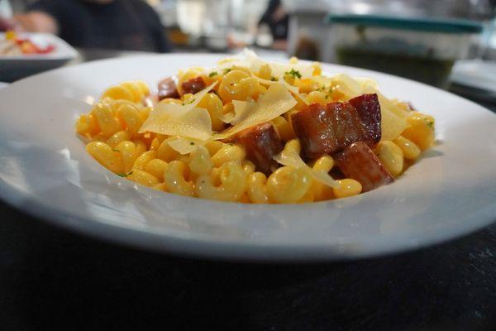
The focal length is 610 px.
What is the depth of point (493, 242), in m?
0.238
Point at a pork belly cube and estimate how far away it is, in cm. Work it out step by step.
Location: (337, 125)
Edges: (297, 135), (379, 115)
Size in pixels = √((379 − 297)² + (135 − 115)²) = 84 px
Actual size ≈ 3.5 cm
Depth = focal length × actual size / size in pixels = 610 × 3.5 / 84 = 25.4 cm
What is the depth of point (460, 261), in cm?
22.8
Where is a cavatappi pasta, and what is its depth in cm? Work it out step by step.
Location: (255, 132)
Edges: (76, 130), (433, 137)
Size in pixels = √((433 − 76)² + (137 − 130)²) = 357 px
Actual size ≈ 15.0 cm
Depth = focal length × actual size / size in pixels = 610 × 15.0 / 357 = 25.6 cm
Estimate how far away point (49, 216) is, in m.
0.185
